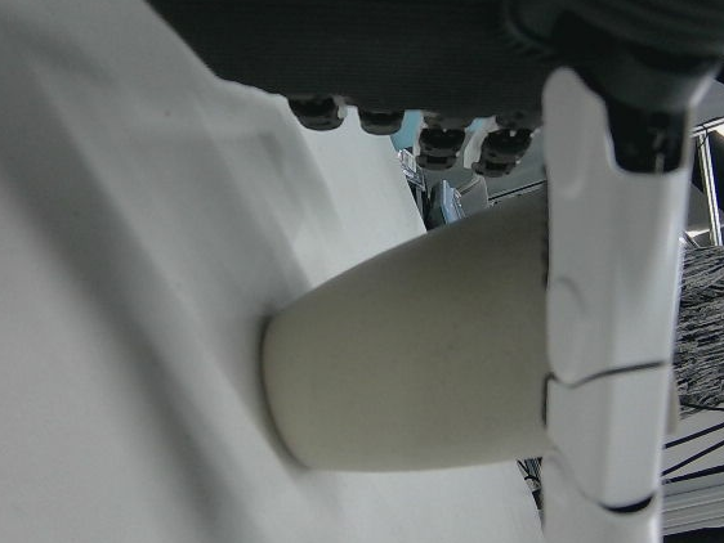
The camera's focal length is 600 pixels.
the cup at (418, 351) range from camera (centimeters): 15.8
line length the spot at (4, 524) to the cup at (418, 351) (centimeters): 9.6
the spot at (320, 499) compared to the spot at (370, 405), nearer: spot at (370, 405)
spatial distance the spot at (707, 9) to the spot at (446, 417) (centimeters): 11.4
true distance the spot at (191, 384) to the spot at (370, 405) (centimeters): 4.8
